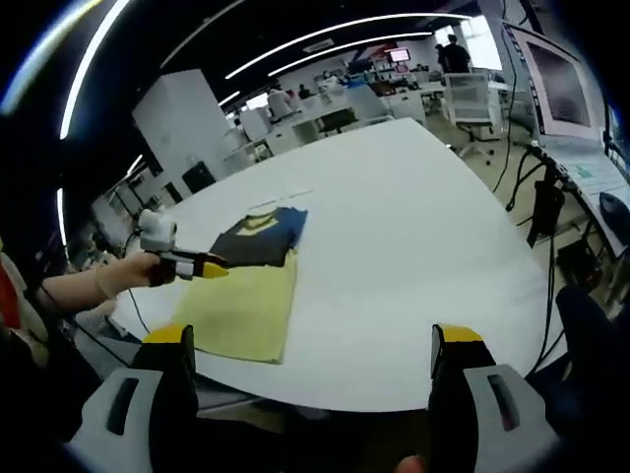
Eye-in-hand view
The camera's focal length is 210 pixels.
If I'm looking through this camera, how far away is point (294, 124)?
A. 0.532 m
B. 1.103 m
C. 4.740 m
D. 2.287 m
D
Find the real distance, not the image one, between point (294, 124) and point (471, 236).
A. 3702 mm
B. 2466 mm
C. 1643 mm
B
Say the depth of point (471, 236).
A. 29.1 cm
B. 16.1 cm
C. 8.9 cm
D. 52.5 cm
A
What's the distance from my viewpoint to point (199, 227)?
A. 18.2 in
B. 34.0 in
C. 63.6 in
B
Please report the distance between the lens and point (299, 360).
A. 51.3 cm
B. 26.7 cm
B
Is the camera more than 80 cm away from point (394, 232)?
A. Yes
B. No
B
